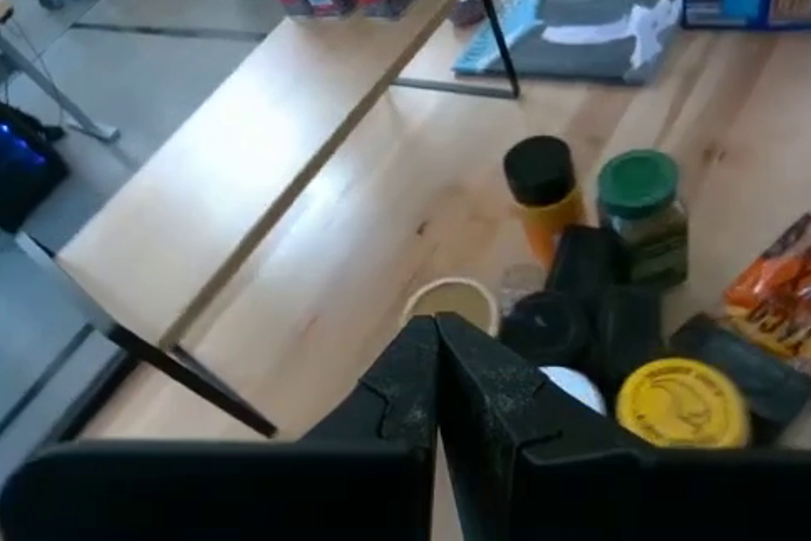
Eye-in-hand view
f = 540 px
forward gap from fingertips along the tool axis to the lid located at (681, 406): 101 millimeters
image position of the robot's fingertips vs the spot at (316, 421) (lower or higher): Higher
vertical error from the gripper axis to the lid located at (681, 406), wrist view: Down 91 millimeters
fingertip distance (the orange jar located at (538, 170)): 264 millimeters
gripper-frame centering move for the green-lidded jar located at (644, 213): Right 143 millimeters, down 34 millimeters
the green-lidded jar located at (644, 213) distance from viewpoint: 311 millimeters
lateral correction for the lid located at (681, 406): Right
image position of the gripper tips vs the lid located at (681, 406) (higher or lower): Higher
